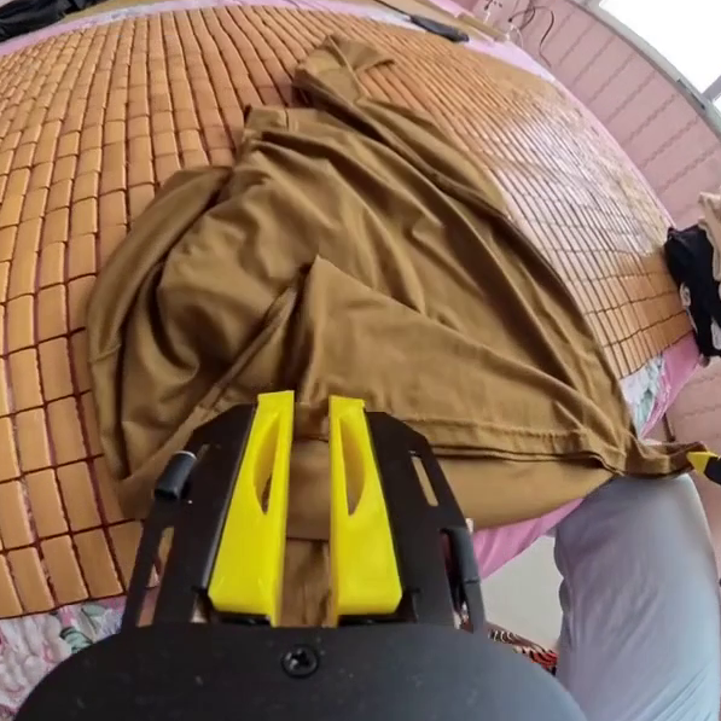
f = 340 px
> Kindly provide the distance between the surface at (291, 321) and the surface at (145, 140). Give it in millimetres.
242
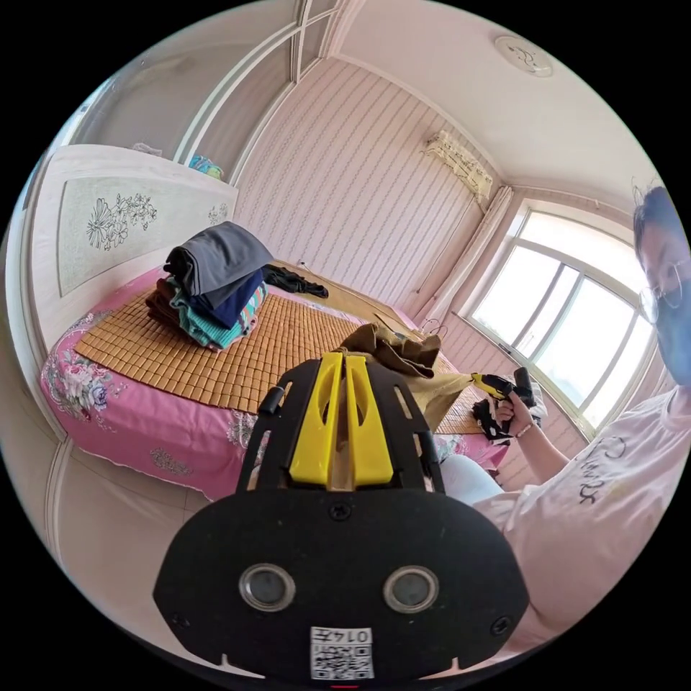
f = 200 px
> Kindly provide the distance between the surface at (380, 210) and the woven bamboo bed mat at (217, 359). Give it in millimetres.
2164
